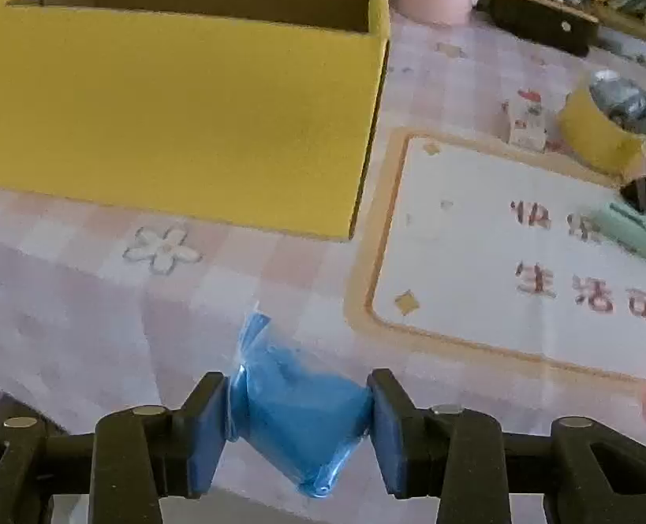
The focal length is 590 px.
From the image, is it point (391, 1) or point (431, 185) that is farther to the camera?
point (391, 1)

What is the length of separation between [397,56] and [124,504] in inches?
20.75

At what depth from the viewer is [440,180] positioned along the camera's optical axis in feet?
1.259

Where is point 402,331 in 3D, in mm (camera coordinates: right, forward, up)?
(39, 284, -34)

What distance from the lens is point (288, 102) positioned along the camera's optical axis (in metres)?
0.268

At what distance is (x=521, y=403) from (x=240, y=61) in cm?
20.4

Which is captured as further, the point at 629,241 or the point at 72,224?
the point at 629,241

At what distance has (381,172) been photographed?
1.251 feet

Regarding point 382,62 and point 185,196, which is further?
point 185,196

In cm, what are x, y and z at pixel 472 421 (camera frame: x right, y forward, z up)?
(2.6, 9.9, -2.8)

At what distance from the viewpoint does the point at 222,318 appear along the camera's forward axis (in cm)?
27.8

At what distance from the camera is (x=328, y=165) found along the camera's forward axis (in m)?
0.293

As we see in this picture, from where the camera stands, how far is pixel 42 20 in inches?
9.62

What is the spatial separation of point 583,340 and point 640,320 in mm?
50

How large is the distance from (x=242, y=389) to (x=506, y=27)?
0.641 m

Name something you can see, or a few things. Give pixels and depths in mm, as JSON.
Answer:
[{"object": "crumpled blue bag", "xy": [297, 420], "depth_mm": 134}, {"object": "mint green stapler", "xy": [640, 239], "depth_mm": 351}, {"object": "black binder clip", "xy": [644, 191], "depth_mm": 393}, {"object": "yellow box", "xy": [175, 93], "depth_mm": 267}, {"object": "yellow tape roll", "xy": [613, 120], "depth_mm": 408}]

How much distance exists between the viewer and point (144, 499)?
0.073 metres

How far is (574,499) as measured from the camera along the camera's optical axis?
0.074m
